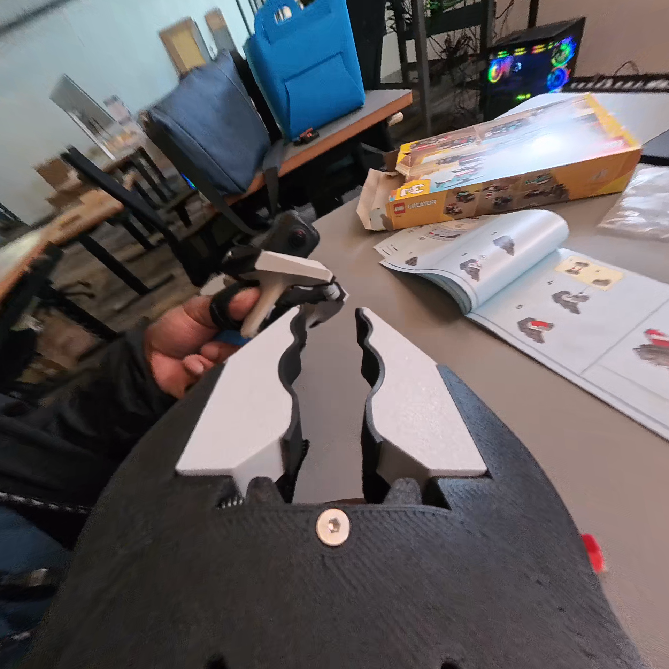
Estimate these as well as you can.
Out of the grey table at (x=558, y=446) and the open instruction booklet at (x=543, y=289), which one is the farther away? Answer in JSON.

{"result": "open instruction booklet"}

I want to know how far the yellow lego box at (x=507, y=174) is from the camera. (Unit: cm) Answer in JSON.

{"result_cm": 33.6}

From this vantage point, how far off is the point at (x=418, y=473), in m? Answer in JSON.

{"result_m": 0.065}

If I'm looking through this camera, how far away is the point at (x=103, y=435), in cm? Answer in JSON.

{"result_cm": 25.2}

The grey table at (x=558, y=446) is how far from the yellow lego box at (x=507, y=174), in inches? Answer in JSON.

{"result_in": 12.2}

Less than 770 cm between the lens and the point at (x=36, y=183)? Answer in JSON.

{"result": true}

